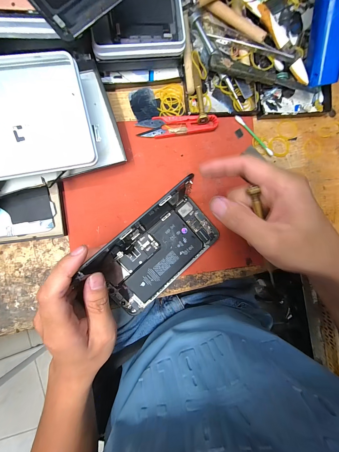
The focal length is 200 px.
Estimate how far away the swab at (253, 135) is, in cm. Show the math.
Opposite edges: (235, 115), (273, 156)
Real size ≈ 7.6 cm
Size in the image = √((273 − 235)² + (156 − 115)²) = 56 px
Distance from the camera = focal length × real size / size in the image = 200 × 7.6 / 56 = 27.1 cm
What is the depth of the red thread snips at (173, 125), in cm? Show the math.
Opposite edges: (137, 134), (215, 129)
Real size ≈ 9.8 cm
Size in the image = √((215 − 137)² + (134 − 129)²) = 78 px
Distance from the camera = focal length × real size / size in the image = 200 × 9.8 / 78 = 25.1 cm
